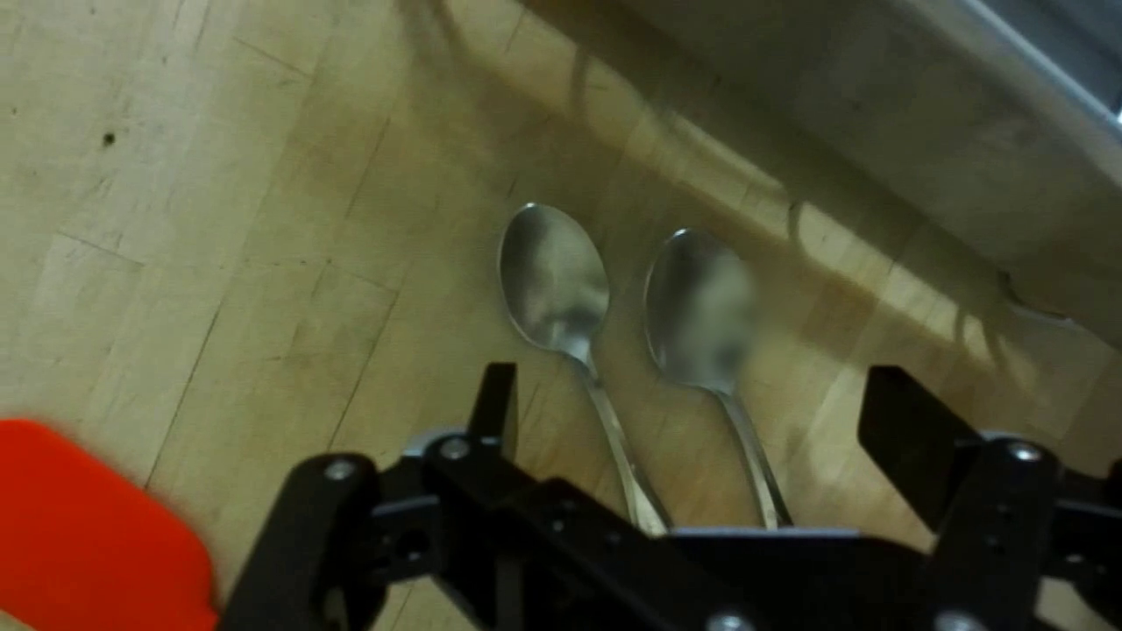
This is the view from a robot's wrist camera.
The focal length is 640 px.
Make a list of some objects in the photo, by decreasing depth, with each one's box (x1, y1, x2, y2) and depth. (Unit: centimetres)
- metal spoon: [644, 229, 792, 528]; 21.0 cm
- metal spoon: [499, 204, 670, 535]; 20.8 cm
- red silicone spatula: [0, 420, 217, 631]; 19.9 cm

